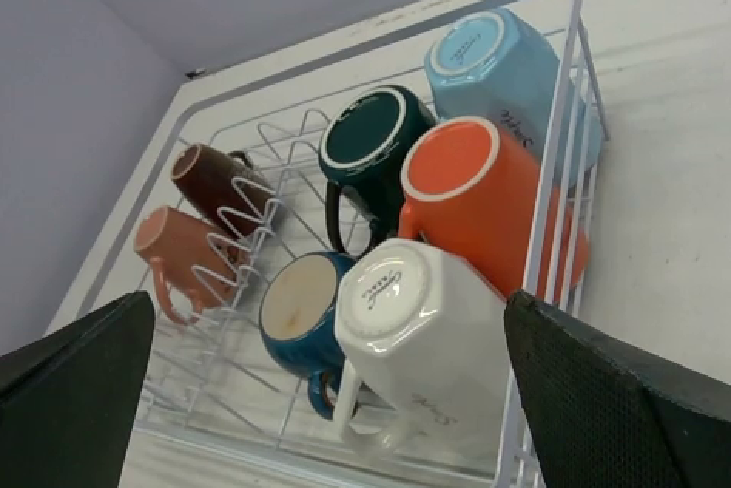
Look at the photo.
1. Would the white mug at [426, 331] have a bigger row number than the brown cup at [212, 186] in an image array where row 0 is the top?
yes
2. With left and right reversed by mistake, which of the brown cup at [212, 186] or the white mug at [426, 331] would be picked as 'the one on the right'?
the brown cup
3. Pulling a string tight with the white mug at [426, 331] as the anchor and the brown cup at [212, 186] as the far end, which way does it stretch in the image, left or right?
left
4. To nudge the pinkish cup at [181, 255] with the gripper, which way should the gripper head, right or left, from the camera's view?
left
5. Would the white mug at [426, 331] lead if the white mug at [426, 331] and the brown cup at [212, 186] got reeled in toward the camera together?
yes
